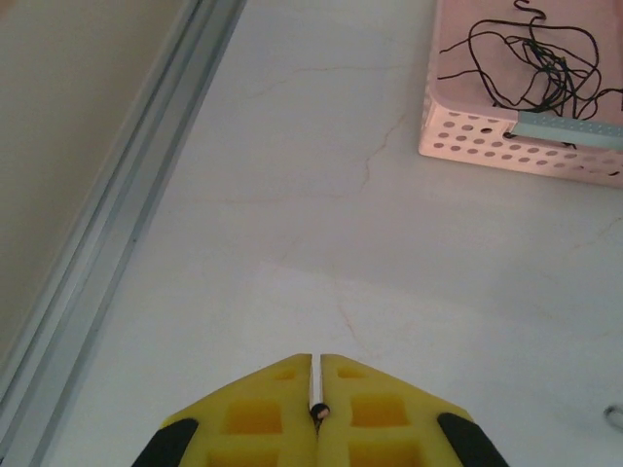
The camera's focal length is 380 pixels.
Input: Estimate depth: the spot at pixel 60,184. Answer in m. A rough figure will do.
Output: The spot at pixel 60,184 appears at a camera distance of 0.36 meters.
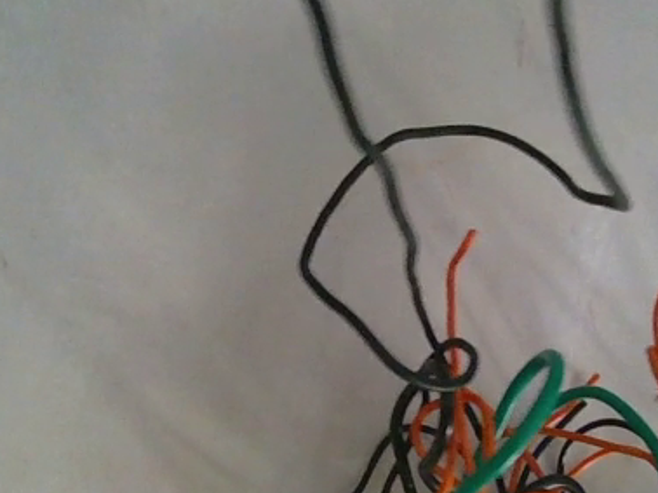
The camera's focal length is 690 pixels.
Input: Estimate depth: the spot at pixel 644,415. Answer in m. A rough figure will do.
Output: The spot at pixel 644,415 appears at a camera distance of 0.18 meters.
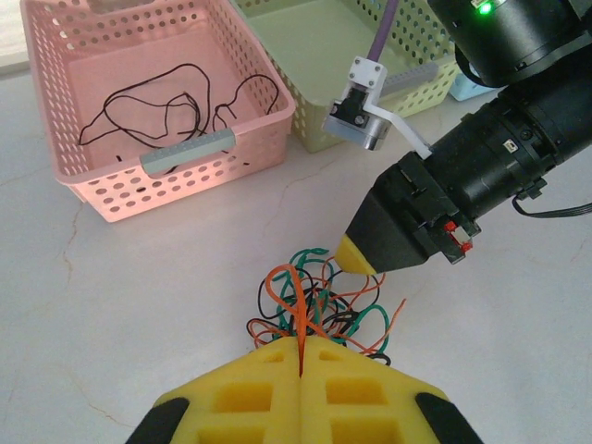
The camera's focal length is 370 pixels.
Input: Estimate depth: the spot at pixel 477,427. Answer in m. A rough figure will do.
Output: The spot at pixel 477,427 appears at a camera distance of 0.28 meters.
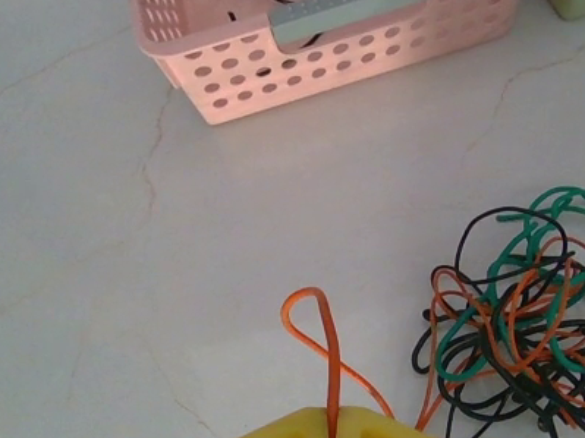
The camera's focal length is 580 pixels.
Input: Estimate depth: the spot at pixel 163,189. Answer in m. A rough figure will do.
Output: The spot at pixel 163,189 appears at a camera distance of 0.35 meters.
